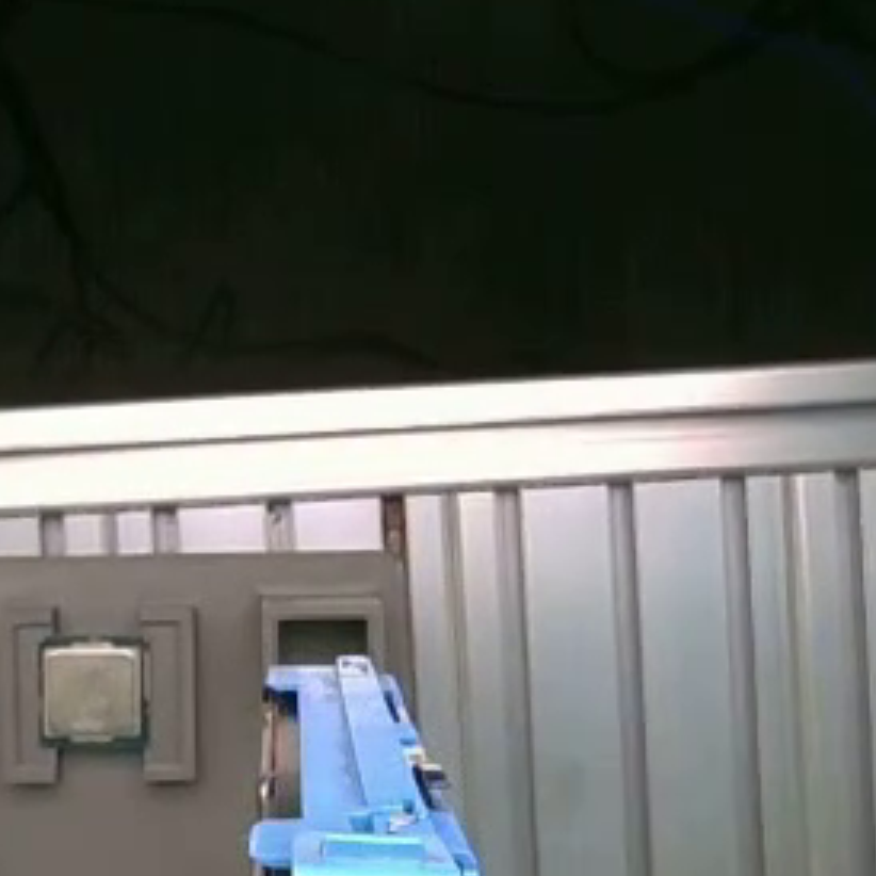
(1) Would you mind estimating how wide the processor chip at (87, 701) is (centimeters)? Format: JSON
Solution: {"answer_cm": 3.4}
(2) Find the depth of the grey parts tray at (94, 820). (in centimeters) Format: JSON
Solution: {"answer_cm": 43.6}
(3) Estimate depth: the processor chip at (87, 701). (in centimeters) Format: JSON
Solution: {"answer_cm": 42.5}
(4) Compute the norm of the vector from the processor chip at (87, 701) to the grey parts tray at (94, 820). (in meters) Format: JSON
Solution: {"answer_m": 0.044}
